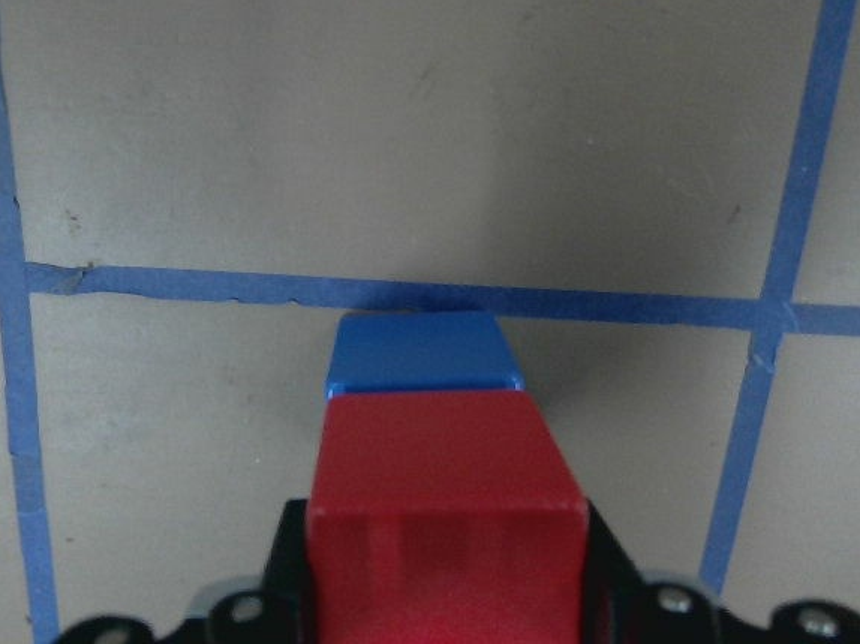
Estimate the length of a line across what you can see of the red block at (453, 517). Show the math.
Actual size ≈ 5.0 cm
Endpoints: (307, 517), (586, 517)
Apparent size = 586 - 307 = 279 px
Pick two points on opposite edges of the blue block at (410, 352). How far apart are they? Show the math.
Actual size ≈ 4.8 cm
Endpoints: (332, 357), (509, 348)
Apparent size = sqrt((509 - 332)^2 + (357 - 348)^2) = 177 px
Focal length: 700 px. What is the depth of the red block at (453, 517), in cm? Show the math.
Depth = focal length * actual size / apparent size = 700 * 5.0 / 279 = 12.5 cm
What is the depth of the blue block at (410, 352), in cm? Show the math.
Depth = focal length * actual size / apparent size = 700 * 4.8 / 177 = 19.0 cm
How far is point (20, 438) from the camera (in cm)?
23.1
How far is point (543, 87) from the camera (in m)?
0.199
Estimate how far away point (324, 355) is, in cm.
22.2
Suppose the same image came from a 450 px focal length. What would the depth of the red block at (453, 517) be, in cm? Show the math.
Depth = focal length * actual size / apparent size = 450 * 5.0 / 279 = 8.1 cm
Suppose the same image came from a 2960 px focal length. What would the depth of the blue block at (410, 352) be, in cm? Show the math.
Depth = focal length * actual size / apparent size = 2960 * 4.8 / 177 = 80.3 cm
